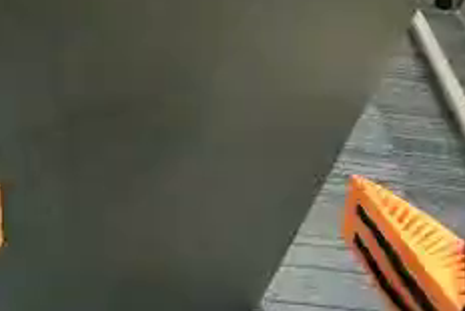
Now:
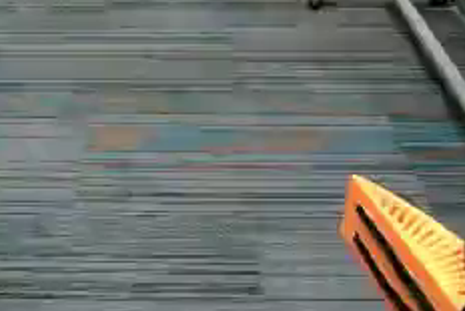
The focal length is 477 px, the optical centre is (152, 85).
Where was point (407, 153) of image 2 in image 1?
[392, 143]
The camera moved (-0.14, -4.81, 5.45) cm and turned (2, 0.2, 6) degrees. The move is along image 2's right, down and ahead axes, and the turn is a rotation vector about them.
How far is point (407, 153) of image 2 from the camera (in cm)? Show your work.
Same point in image 1: (392, 143)
Lens distortion: small
With the camera's turn undone = (392, 143) rotated by (-2, -0.2, -6) degrees = (396, 134)
Parallax in y = 134 - 153 = -19 px
Pixels from centre = 134 - 85 = 49 px
Depth = (focal length * move down - pixels from centre * move ahead) / parallax = (477 * (-4.81) - 49 * 5.45) / (-19) = (-2294.37 - 267.05) / (-19) = -2561.42 / (-19) = 134.8 cm
